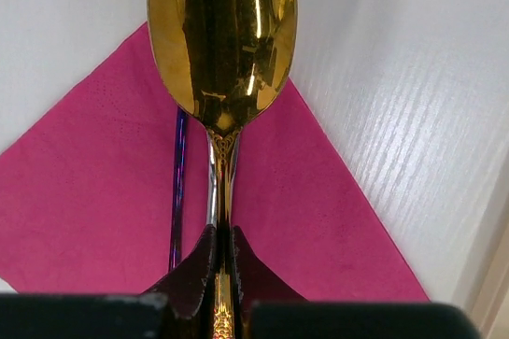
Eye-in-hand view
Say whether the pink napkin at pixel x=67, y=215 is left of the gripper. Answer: Yes.
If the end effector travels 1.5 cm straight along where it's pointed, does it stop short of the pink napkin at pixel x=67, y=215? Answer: Yes.
